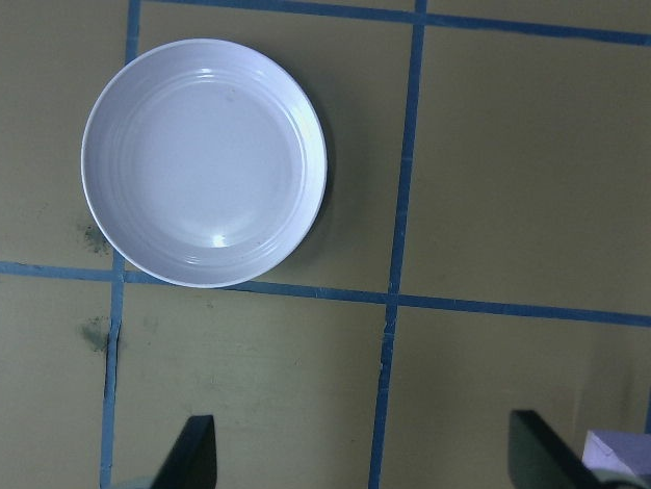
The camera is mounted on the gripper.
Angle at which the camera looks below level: 87 deg
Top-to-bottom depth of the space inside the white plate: 2.1 cm
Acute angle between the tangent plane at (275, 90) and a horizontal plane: 36 deg
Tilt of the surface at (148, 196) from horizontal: 7 deg
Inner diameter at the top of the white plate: 18.7 cm
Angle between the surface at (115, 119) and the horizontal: 34 deg
